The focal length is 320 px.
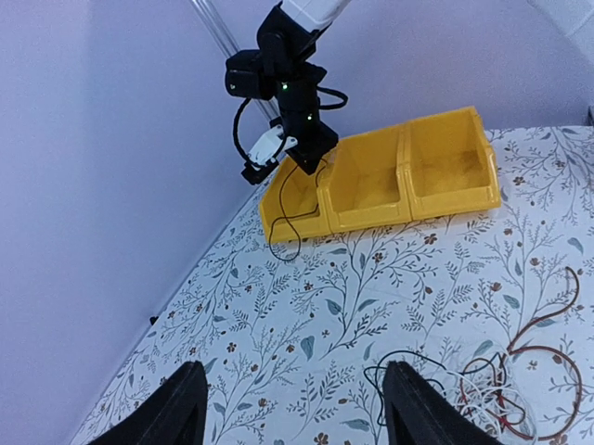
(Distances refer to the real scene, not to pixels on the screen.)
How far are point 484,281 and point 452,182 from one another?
0.18m

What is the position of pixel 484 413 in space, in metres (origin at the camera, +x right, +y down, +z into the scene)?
(0.169, 0.174, 0.209)

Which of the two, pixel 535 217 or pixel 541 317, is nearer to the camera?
pixel 541 317

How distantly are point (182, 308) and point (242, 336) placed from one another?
181 mm

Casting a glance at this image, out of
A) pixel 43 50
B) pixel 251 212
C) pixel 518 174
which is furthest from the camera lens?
pixel 251 212

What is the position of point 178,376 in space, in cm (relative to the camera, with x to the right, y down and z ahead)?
(-3.4, 4.6, 8.0)

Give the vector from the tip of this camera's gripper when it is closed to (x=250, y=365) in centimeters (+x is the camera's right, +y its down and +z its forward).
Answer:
(-5.8, 14.3, 29.1)

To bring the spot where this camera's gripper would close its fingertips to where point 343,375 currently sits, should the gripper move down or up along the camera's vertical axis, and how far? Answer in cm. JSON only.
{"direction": "down", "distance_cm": 12.0}

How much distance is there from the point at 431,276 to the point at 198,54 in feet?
2.20

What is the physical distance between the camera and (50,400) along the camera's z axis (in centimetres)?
41.5

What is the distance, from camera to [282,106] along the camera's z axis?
1.353 ft

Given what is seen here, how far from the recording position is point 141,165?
577mm

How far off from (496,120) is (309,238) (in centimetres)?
43.2

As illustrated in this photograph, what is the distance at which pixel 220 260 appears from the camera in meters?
0.60

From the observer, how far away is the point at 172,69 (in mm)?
607

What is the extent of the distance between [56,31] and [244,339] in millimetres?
653

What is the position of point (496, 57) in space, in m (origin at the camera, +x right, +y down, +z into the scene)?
(0.355, -0.284, 0.429)

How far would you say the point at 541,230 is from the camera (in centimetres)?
30.1

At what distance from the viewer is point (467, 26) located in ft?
1.38

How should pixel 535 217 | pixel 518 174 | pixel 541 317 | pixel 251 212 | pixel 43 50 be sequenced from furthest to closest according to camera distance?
pixel 251 212 > pixel 43 50 > pixel 518 174 > pixel 535 217 > pixel 541 317

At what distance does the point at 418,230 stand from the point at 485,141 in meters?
0.15

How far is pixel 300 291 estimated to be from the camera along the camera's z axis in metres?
0.44

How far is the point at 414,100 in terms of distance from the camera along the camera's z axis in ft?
1.93

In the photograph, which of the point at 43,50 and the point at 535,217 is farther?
the point at 43,50

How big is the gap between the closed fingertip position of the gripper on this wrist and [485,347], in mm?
258

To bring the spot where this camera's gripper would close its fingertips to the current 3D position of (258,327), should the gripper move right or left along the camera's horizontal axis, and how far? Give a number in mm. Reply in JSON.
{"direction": "left", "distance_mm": 51}
